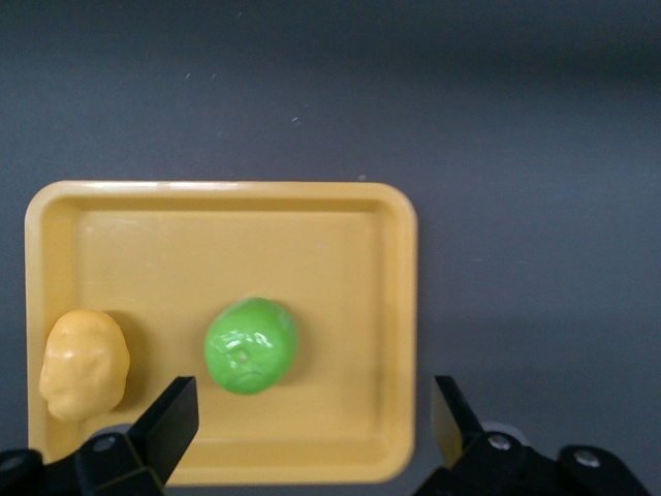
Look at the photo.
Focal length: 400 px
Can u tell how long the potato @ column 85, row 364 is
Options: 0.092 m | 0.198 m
0.092 m
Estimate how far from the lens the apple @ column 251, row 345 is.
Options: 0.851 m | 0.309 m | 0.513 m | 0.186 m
0.309 m
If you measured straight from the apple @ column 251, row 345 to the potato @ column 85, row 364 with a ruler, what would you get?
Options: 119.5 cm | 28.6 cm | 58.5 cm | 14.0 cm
14.0 cm
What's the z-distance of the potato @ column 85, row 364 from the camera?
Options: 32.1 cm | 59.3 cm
32.1 cm
